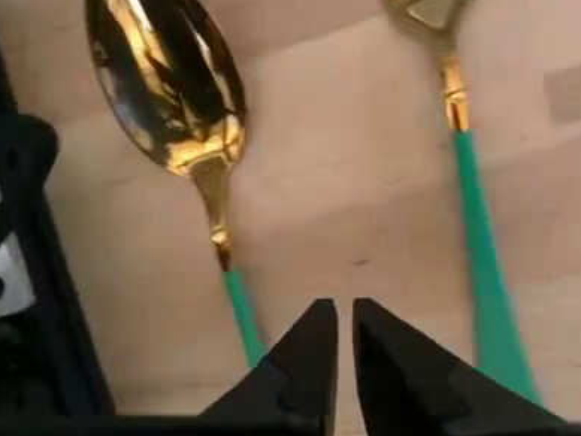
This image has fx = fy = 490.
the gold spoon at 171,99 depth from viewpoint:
152 mm
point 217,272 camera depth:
174 mm
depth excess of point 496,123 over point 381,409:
72 mm
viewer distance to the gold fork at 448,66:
144 mm
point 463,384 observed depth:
63 mm
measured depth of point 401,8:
144 mm
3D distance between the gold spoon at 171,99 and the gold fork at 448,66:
84 mm
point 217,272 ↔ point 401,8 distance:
105 mm
